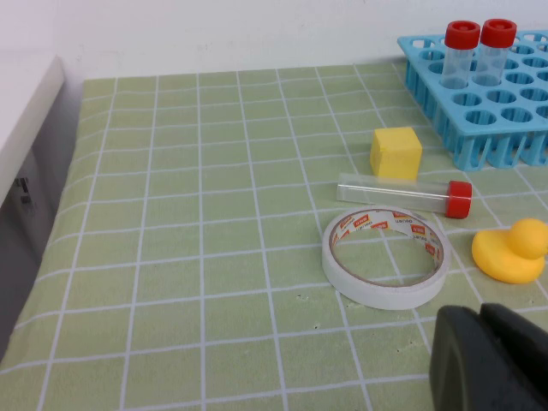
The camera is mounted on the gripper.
**is the point at (402, 214) further away than 100cm from cam**
No

**Of the yellow rubber duck seen at (513, 248) and the blue tube rack seen at (505, 103), which lies nearer to the camera?**
yellow rubber duck

**Check whether the distance from the camera to the tape roll seen at (387, 258) is below 59cm.**
Yes

**Please estimate how far the blue tube rack seen at (505, 103) lies from the red cap seen at (460, 199). Give it in cm. Leave out the unit.**
13.8

**Guess how far the red cap seen at (460, 199) is from the lens. Give it in cm. Leave out the unit.**
42.2

**How far into the scene is the yellow cube seen at (394, 153), counting from the camera (cm)? Leave out the unit.**
45.4

**What depth would a depth sensor at the camera report for the point at (479, 378) (cm)? Leave out the unit.**
8.2

